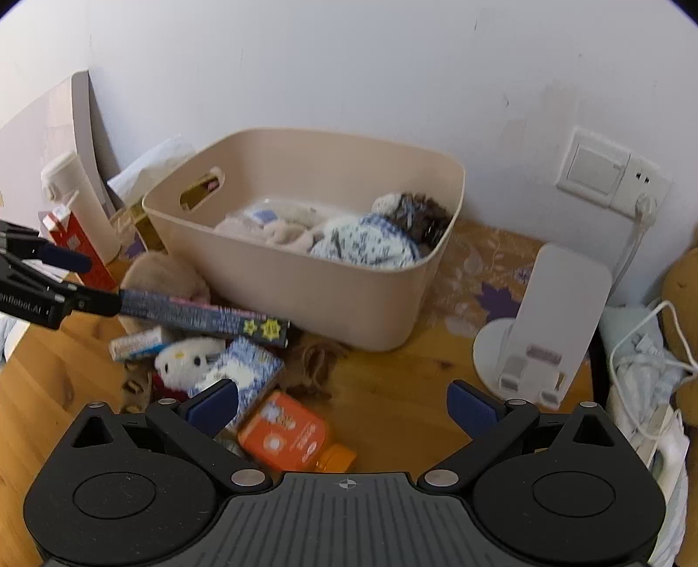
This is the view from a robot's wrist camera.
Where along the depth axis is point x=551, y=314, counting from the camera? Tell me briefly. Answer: Roughly 8.0 inches from the viewpoint.
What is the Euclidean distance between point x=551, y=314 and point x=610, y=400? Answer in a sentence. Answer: That's roughly 5.8 inches.
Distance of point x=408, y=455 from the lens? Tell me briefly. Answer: 8.9 inches, roughly.
